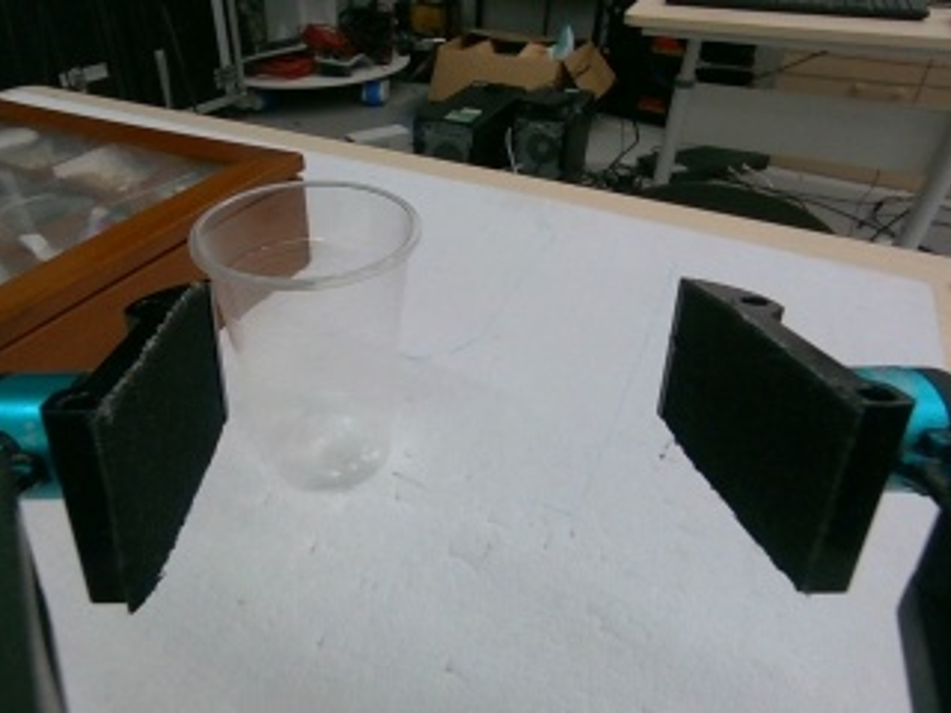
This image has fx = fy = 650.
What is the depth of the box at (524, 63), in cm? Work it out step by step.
Physical size ≈ 66.3 cm
Edge pixels: (434, 65), (604, 62)
Size in the image = √((604 − 434)² + (65 − 62)²) = 170 px
Distance = focal length × physical size ÷ size in the image = 650 × 66.3 ÷ 170 = 253.5 cm
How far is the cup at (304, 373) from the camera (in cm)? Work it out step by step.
Physical size ≈ 10.7 cm
Edge pixels: (304, 182), (304, 485)
Size in the image = 485 − 182 = 303 px
Distance = focal length × physical size ÷ size in the image = 650 × 10.7 ÷ 303 = 23.0 cm
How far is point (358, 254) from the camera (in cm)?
23.2
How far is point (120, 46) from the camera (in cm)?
202.8
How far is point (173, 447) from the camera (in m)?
0.09
